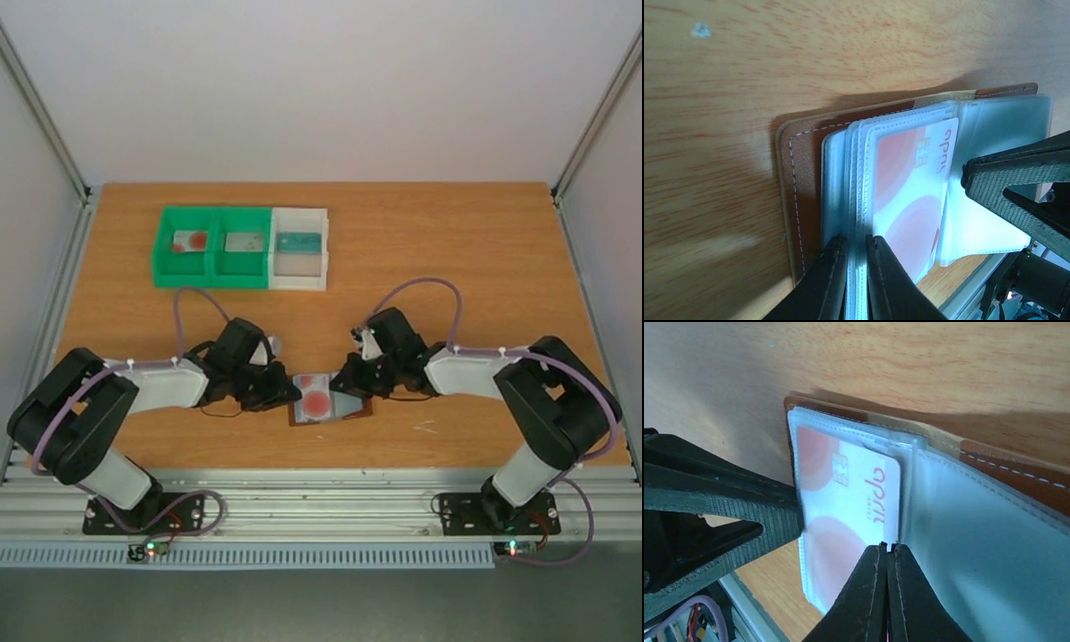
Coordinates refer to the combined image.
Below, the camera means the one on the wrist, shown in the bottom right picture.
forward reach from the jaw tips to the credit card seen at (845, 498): 2 centimetres
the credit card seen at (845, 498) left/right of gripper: left
